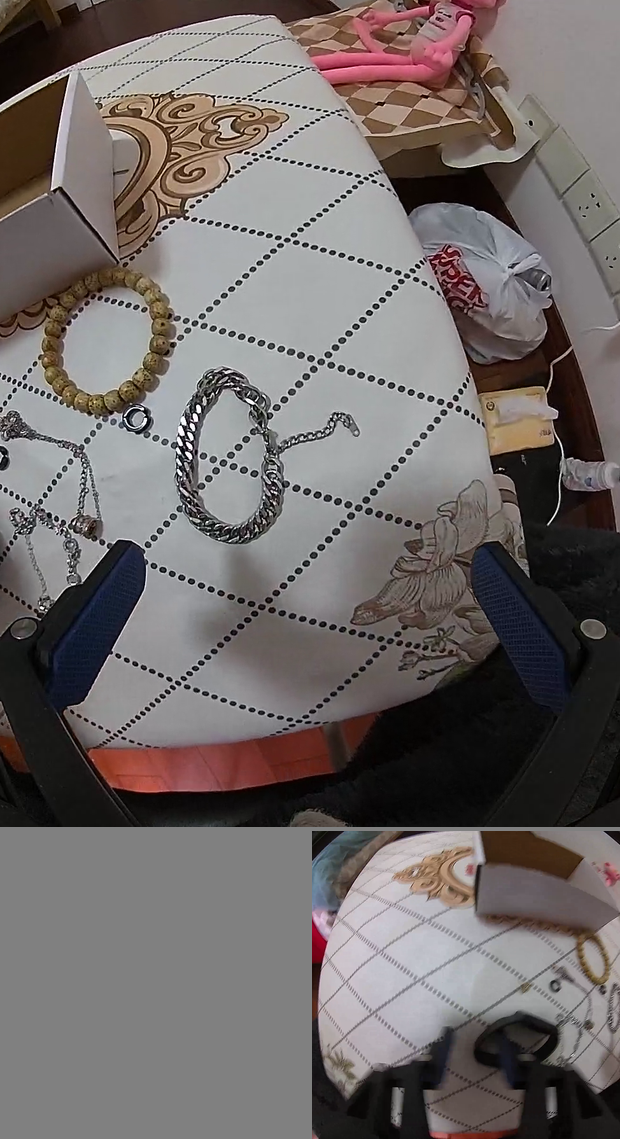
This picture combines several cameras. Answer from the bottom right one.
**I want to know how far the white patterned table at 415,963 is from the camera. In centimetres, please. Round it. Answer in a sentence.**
The white patterned table at 415,963 appears at a camera distance of 14 cm.

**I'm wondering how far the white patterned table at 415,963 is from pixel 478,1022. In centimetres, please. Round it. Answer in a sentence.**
The Euclidean distance from pixel 478,1022 to the white patterned table at 415,963 measures 8 cm.

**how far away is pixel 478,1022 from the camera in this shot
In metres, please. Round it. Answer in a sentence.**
The depth of pixel 478,1022 is 0.13 m.

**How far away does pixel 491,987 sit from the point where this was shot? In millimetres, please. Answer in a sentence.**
From the viewpoint of this photo, pixel 491,987 is 135 mm away.

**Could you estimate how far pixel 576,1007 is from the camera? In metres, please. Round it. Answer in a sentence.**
Pixel 576,1007 lies at roughly 0.13 m from the camera.

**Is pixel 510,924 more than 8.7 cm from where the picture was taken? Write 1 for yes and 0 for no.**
1

